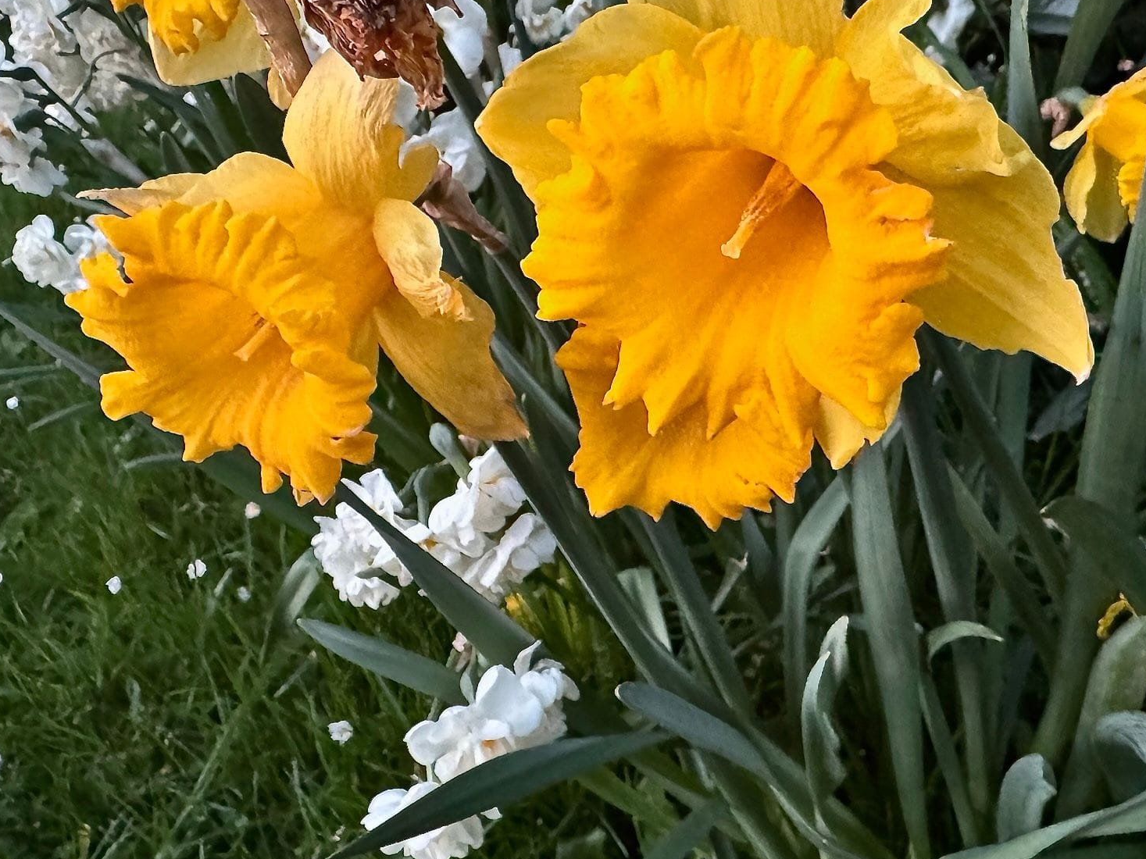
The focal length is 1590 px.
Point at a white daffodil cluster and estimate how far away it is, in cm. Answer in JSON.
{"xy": [443, 534], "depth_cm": 42.6}
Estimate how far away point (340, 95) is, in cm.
30.4
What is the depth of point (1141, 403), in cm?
35.5
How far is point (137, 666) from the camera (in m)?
0.617
